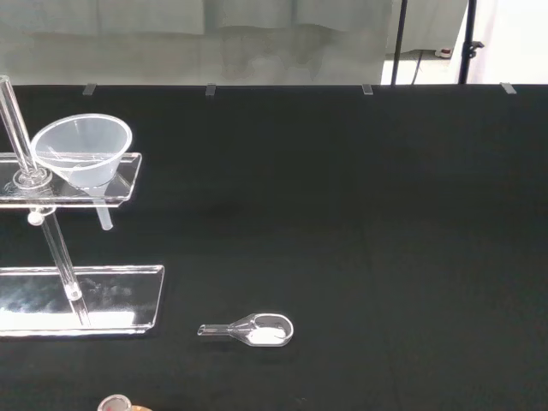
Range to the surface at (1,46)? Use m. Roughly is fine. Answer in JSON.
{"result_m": 1.36}

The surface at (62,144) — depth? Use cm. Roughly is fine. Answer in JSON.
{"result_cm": 51}

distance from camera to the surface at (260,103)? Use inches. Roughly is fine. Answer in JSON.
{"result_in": 39}

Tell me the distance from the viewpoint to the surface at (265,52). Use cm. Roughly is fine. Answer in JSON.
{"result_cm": 143}

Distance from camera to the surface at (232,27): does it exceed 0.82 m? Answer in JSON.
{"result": true}

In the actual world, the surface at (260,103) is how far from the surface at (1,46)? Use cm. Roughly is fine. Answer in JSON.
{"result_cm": 80}

